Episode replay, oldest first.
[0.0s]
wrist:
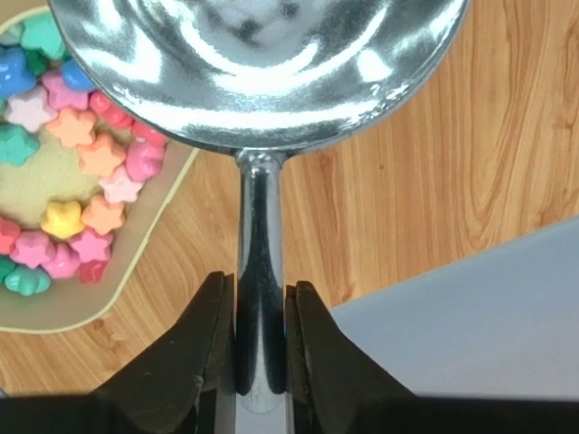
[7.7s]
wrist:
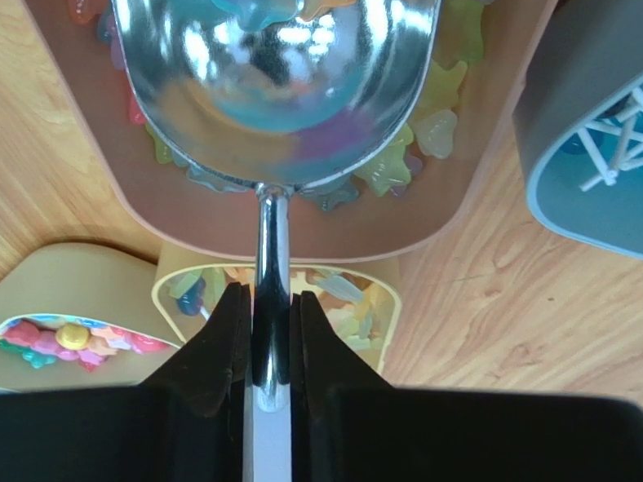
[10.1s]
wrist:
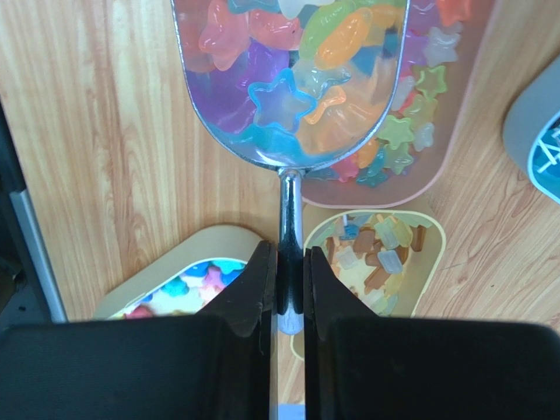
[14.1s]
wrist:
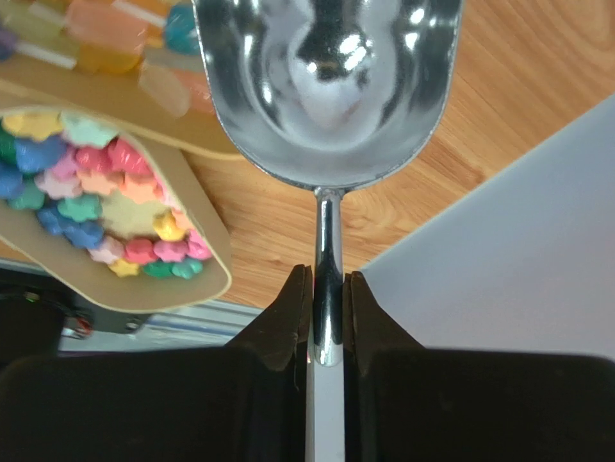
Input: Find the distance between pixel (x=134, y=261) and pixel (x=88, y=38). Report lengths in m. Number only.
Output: 0.174
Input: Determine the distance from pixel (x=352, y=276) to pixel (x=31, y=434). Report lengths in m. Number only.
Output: 0.103
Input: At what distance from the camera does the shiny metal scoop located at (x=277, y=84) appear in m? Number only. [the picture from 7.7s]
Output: 0.120
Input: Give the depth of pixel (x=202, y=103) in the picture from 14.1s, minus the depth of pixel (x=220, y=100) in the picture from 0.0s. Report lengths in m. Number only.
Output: 0.116
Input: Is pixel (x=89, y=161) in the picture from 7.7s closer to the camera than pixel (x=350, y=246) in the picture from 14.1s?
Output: yes
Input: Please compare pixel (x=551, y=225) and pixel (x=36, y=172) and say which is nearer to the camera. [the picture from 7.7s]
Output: pixel (x=551, y=225)
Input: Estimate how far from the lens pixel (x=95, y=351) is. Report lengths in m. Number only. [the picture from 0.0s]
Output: 0.439
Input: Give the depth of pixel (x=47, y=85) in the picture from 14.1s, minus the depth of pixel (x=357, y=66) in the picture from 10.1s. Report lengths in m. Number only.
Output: 0.055
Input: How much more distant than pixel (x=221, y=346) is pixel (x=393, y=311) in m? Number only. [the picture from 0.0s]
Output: 0.448
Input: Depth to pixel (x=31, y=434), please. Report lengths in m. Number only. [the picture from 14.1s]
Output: 0.032
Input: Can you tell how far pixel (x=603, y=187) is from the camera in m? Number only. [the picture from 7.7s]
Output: 0.176
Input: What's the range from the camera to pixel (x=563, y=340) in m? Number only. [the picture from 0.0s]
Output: 0.516
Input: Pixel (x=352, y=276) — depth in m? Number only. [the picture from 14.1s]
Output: 0.129
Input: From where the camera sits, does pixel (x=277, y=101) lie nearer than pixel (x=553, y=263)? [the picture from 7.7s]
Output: yes
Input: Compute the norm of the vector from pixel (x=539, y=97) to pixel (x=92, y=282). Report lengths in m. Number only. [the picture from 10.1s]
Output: 0.369
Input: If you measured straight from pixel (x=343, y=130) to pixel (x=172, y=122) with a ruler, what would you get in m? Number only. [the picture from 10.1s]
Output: 0.158
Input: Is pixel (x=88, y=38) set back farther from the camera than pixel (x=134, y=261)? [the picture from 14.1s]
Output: no
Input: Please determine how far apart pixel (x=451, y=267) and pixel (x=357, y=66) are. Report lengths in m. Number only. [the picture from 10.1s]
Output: 0.282
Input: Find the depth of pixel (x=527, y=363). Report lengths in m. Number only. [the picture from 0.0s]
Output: 0.507
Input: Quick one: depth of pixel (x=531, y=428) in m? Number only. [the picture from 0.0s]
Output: 0.034
